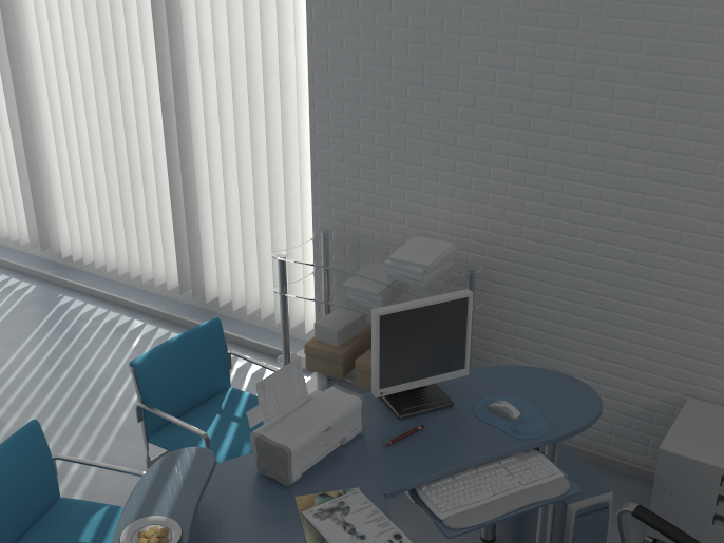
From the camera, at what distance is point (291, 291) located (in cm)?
434

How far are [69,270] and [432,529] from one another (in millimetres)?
3410

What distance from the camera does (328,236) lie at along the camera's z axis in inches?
176

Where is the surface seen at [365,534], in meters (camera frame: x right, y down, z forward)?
(0.01, 0.75, 2.67)

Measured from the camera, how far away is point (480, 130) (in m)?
3.99

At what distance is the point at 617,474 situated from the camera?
416 cm

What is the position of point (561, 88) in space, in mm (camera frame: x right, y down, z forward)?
(792, -727, 3731)

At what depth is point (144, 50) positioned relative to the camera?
4.94m

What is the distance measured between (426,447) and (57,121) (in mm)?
3525

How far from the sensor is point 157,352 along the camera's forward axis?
380 cm

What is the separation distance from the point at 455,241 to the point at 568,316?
23.9 inches

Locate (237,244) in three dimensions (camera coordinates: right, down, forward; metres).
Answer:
(-0.69, -0.15, 5.17)

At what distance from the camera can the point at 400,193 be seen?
4.33 meters

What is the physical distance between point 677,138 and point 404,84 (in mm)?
1189

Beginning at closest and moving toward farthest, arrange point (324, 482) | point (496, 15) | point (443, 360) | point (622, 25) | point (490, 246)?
point (324, 482) → point (443, 360) → point (622, 25) → point (496, 15) → point (490, 246)

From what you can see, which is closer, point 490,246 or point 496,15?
point 496,15

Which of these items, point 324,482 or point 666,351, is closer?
point 324,482

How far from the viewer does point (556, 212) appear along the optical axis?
12.9ft

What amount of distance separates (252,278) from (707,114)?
8.60 feet

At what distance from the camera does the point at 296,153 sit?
187 inches

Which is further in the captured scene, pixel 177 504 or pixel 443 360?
pixel 443 360

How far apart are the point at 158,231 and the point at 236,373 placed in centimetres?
107

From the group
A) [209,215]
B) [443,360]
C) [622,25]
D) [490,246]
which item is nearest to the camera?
[443,360]
